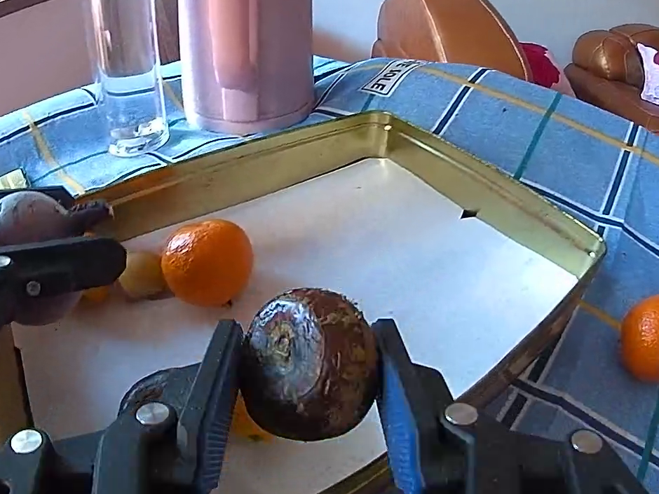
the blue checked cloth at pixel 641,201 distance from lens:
253 millimetres
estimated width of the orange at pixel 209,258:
46 millimetres
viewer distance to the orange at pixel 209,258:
201 millimetres
